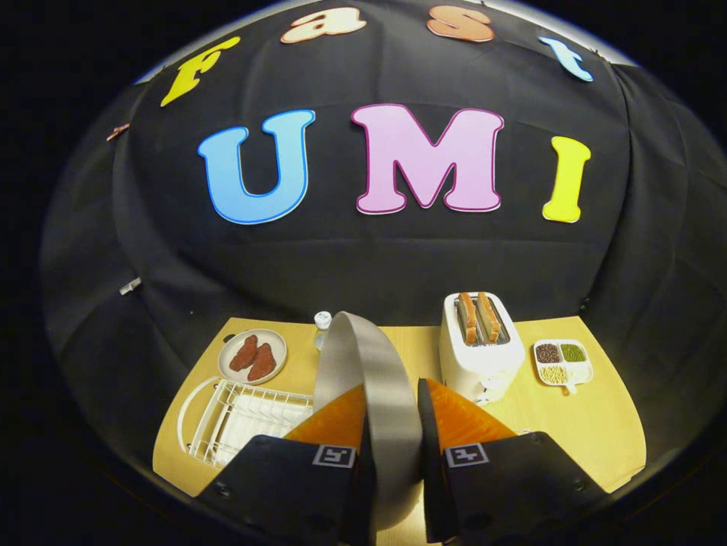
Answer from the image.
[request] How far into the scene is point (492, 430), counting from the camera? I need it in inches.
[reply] That's 2.7 in.
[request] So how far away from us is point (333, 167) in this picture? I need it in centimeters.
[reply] Around 49.7 cm.
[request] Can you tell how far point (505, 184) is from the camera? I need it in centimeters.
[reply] Estimated at 48.7 cm.
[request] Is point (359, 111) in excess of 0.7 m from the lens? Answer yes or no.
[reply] no
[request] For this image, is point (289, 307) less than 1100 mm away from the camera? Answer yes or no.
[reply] yes
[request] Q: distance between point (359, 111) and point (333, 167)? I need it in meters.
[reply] Roughly 0.157 m in a straight line.
